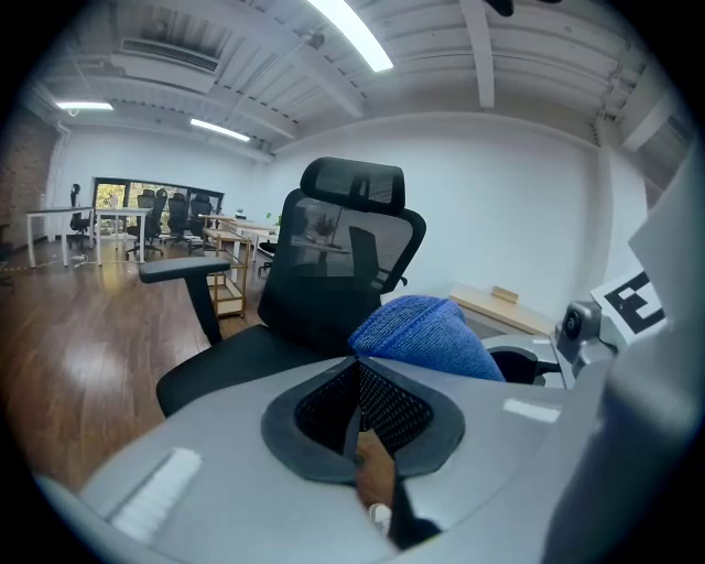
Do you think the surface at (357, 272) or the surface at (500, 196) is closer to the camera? surface at (357, 272)
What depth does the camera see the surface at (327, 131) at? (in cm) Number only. 228.3
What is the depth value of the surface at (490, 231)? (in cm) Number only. 128.0
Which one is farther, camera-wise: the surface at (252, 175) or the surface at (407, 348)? surface at (252, 175)
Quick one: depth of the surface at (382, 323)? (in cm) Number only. 9.5
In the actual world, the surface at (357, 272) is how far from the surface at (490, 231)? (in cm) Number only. 154.3
